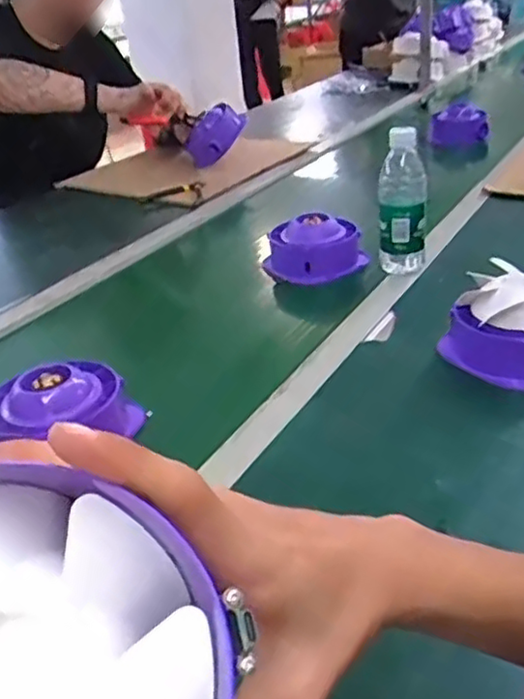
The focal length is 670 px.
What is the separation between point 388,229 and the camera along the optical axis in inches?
34.16

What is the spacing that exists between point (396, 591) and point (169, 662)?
0.356 ft

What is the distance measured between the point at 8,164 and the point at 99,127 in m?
0.219

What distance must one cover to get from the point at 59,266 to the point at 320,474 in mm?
780

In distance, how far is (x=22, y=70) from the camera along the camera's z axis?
1204 mm

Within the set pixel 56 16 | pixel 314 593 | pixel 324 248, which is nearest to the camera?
pixel 314 593

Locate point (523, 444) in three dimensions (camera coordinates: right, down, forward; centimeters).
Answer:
(22.8, 8.3, 57.3)

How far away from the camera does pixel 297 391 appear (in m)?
0.698

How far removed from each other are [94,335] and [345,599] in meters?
1.443

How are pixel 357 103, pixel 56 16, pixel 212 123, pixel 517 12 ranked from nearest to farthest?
1. pixel 212 123
2. pixel 56 16
3. pixel 357 103
4. pixel 517 12

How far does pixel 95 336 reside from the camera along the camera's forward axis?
1624 millimetres

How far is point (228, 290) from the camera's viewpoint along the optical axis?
1618 mm

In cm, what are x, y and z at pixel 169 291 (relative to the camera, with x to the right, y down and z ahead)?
(-21.4, -13.4, 156.3)

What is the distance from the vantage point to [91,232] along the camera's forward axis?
1.113 metres

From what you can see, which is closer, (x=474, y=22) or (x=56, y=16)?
(x=56, y=16)

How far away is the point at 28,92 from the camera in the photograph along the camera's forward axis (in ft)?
3.995

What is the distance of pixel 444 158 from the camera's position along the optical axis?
1446 mm

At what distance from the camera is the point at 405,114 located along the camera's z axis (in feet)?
5.562

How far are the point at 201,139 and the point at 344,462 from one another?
96.8 cm

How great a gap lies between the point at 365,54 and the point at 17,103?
1.309 meters

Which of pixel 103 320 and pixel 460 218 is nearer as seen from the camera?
pixel 460 218

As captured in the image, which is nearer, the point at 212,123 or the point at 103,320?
the point at 212,123

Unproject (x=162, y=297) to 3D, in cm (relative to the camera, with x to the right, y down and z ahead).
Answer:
(-23.2, -12.2, 157.5)
